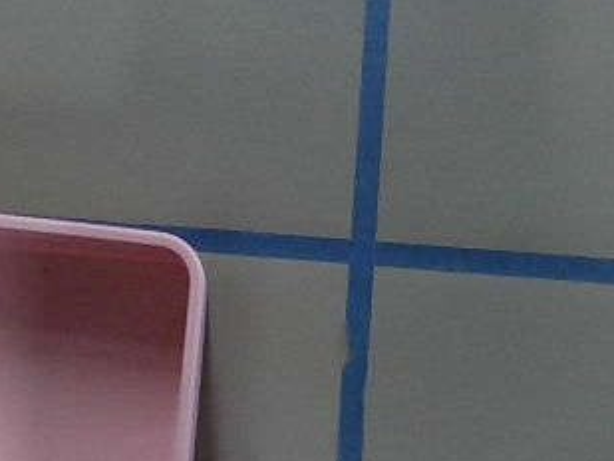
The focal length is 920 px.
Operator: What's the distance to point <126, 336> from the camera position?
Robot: 38.5 centimeters
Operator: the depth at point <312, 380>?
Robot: 38.7 centimeters
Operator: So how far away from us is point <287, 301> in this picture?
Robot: 38.8 centimeters
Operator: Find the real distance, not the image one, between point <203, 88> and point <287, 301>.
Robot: 9.7 centimeters
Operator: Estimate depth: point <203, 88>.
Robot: 39.0 centimeters
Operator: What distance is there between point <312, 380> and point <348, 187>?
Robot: 8.1 centimeters
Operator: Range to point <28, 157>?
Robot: 38.8 centimeters
